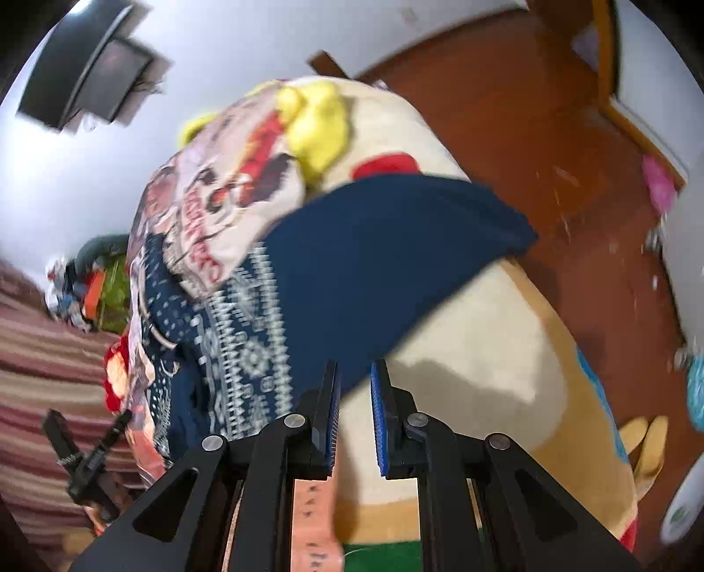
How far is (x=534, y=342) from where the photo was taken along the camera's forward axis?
0.446 feet

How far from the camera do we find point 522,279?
0.16m

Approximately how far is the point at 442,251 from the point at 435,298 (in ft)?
0.11

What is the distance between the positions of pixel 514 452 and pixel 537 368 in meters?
0.09

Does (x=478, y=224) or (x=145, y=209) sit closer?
(x=478, y=224)

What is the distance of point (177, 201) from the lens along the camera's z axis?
21.46 inches

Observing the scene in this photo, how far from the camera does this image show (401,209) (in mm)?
195

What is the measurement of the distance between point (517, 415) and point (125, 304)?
5.410 feet

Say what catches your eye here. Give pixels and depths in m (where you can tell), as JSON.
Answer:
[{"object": "pale wall", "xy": [110, 184]}, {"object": "bed", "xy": [483, 351], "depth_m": 0.143}, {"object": "dark TV", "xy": [84, 83]}]

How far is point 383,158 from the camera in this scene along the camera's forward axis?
30.1 centimetres

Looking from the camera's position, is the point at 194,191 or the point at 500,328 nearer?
the point at 500,328

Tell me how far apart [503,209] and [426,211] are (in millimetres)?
101

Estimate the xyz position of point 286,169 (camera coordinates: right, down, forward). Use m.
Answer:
(-0.086, -0.157, 0.301)

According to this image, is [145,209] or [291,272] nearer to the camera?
[291,272]

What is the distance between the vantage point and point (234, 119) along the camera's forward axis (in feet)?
1.40

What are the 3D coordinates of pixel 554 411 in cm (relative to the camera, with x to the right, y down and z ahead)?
(11.6, 6.6, 11.5)

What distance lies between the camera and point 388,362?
15.6 cm

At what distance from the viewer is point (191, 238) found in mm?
326
